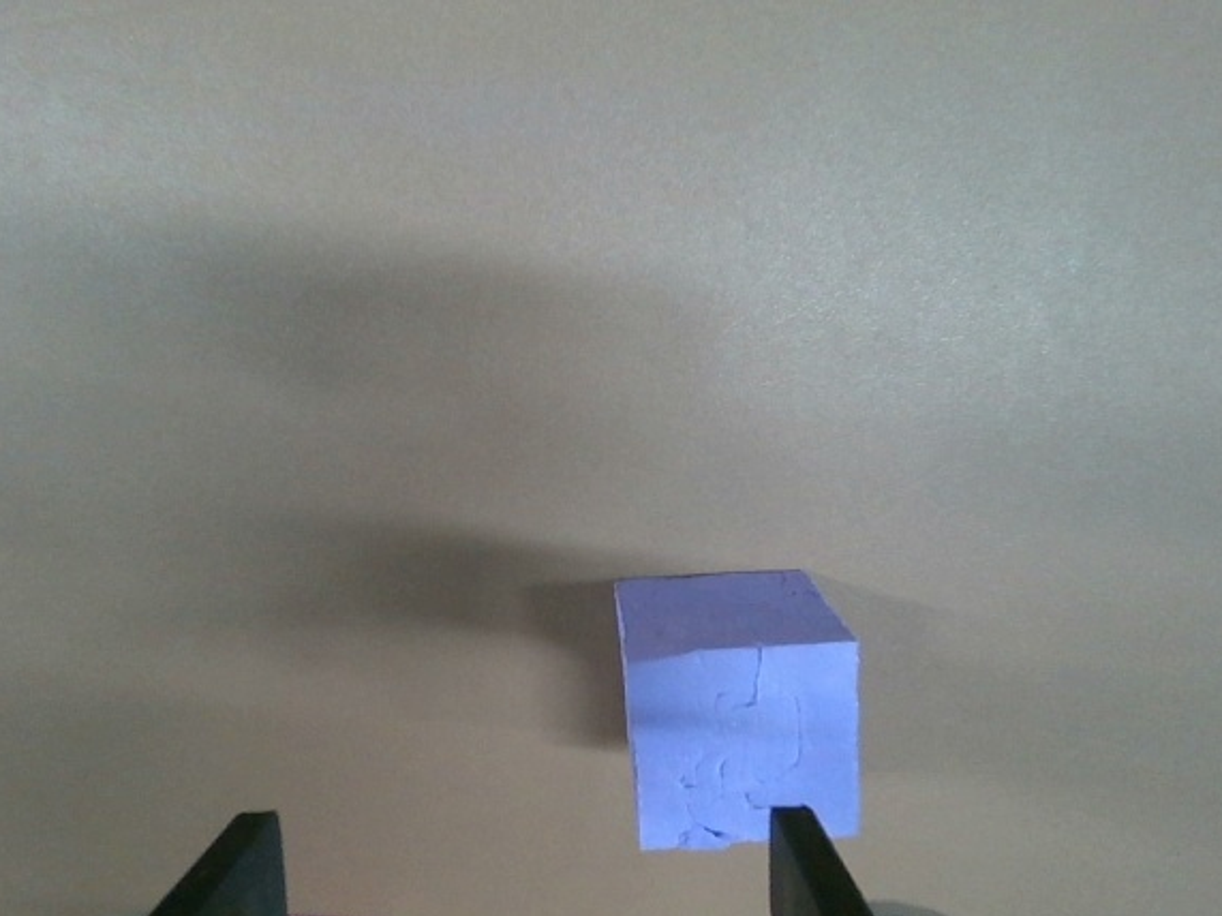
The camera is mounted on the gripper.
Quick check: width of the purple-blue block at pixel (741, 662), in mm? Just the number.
61

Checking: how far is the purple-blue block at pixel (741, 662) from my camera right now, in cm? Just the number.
21.6

